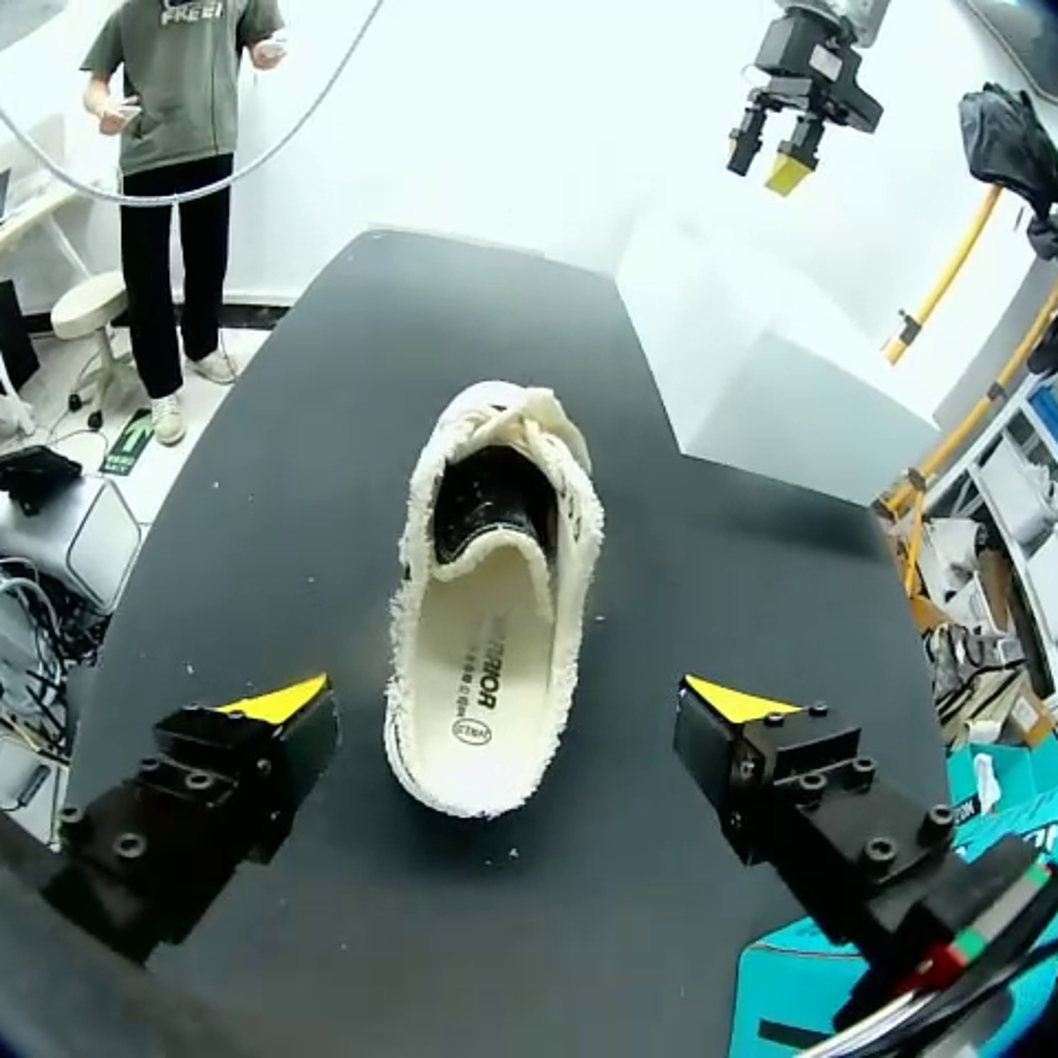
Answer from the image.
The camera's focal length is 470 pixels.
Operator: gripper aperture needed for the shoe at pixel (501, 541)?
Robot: 7.3 centimetres
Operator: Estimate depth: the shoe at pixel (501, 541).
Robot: 18.6 centimetres
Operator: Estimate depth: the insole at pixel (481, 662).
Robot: 21.3 centimetres
